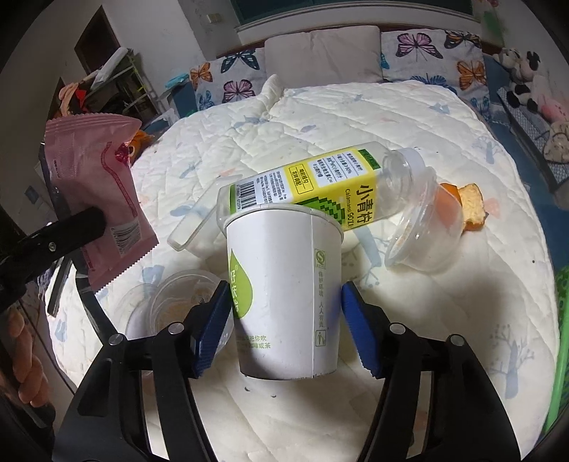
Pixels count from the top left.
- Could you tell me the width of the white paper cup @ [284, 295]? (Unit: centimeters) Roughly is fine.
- 6 centimeters
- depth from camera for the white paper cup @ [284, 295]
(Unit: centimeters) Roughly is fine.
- 9 centimeters
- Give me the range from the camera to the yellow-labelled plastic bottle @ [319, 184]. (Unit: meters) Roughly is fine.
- 0.14 meters
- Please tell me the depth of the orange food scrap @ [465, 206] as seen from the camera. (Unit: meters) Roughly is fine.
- 0.13 meters
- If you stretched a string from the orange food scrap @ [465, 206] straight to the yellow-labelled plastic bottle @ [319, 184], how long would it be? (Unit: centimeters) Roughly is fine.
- 12 centimeters
